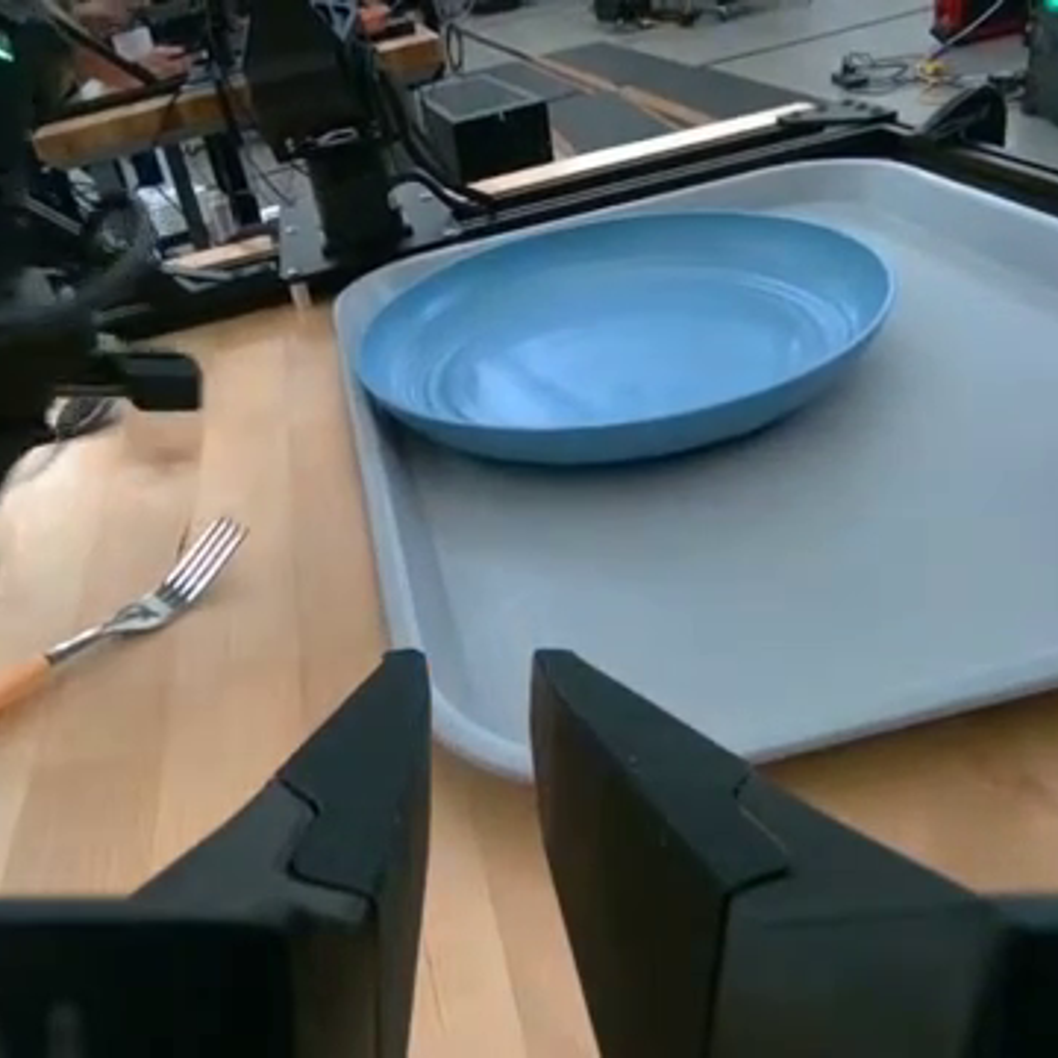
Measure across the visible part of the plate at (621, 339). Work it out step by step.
Physical size: about 23.8 cm
Opposite edges: (360, 377), (893, 301)
Size in the image = sqrt((893 - 360)^2 + (377 - 301)^2) = 538 px
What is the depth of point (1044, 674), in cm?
24.7
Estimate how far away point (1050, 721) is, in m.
0.257
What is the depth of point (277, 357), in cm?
58.9
